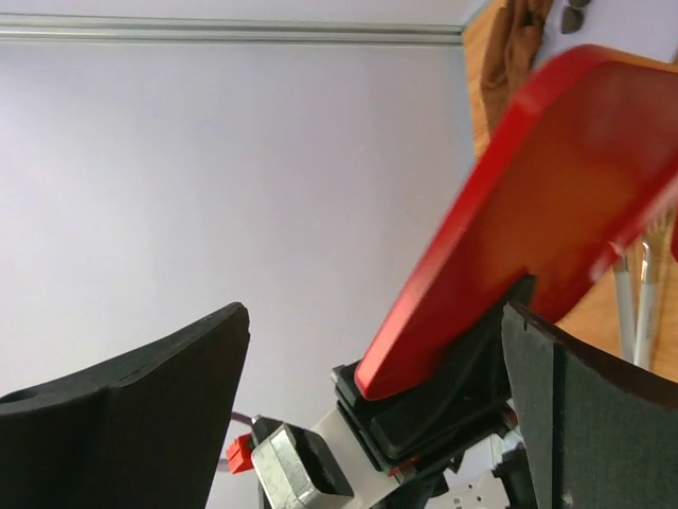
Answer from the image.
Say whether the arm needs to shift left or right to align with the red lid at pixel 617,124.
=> Looks like right.
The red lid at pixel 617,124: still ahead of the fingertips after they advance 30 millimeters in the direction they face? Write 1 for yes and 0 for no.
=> 1
